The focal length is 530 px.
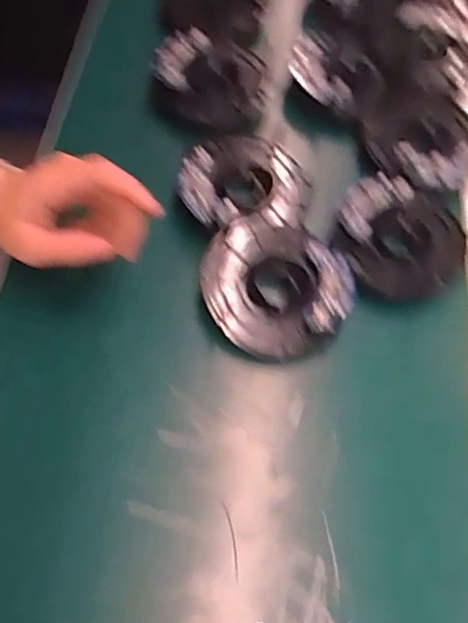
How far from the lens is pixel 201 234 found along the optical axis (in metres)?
0.385

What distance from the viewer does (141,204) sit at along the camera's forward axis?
0.986 ft

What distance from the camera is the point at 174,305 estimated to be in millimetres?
375

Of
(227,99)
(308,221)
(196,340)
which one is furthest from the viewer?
(227,99)

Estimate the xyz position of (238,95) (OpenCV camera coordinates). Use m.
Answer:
(0.003, -0.184, 0.468)

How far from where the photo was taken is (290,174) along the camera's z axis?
429 millimetres

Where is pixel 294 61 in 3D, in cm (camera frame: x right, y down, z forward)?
(5.1, -21.2, 47.2)

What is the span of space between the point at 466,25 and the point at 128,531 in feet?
1.795

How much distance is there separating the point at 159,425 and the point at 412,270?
0.719ft

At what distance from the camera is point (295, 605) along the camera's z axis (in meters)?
0.292

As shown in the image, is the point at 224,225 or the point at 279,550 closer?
the point at 279,550

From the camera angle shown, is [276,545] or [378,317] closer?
[276,545]

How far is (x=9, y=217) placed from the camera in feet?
1.055

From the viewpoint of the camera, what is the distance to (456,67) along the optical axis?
51.9 cm

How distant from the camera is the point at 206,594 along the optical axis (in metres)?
0.287

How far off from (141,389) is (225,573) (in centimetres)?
12.5

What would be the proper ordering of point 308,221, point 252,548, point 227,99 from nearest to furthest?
point 252,548 < point 308,221 < point 227,99

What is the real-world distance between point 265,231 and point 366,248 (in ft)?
0.247

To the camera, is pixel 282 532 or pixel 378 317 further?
pixel 378 317

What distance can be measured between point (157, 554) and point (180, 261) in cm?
19.9

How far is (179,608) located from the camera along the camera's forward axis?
28.2cm

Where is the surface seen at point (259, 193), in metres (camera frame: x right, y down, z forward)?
(0.019, -0.089, 0.413)

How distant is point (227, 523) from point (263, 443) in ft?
0.177
